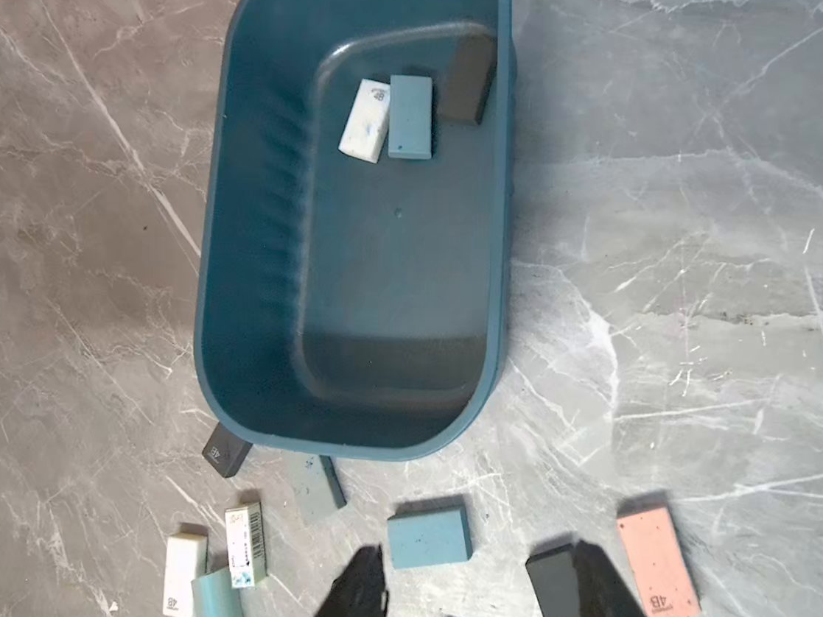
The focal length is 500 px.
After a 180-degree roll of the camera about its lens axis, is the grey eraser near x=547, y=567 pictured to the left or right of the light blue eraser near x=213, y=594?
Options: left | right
left

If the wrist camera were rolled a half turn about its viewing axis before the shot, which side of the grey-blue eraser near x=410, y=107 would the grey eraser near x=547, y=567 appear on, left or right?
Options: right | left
left

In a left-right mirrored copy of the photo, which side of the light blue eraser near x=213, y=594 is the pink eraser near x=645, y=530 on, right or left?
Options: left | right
left

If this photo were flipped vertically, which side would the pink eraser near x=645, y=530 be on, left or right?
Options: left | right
right

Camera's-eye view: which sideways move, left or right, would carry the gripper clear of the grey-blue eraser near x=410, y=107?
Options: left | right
right

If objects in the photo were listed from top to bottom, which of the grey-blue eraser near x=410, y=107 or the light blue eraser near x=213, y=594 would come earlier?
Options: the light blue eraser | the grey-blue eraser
the grey-blue eraser

